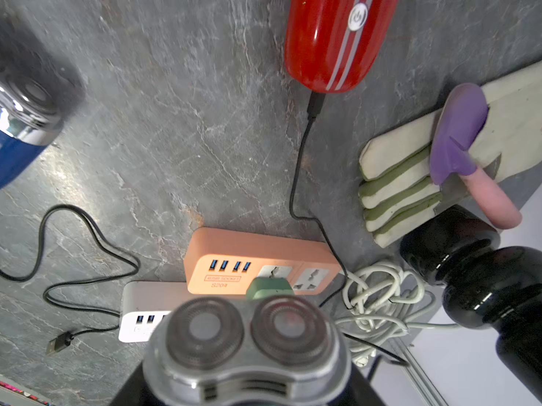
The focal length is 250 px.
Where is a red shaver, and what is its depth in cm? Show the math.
Location: (336, 41)
Opposite edges: (284, 47), (380, 47)
Size in pixels = 380 − 284 = 96 px
True size ≈ 5.2 cm
Depth = focal length × true size / size in pixels = 250 × 5.2 / 96 = 13.5 cm
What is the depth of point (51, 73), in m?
0.128
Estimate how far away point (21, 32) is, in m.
0.116
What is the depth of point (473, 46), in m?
0.184
